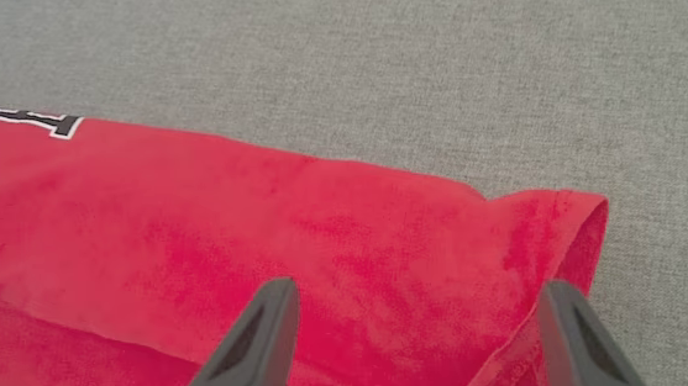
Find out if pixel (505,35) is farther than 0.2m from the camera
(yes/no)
Yes.
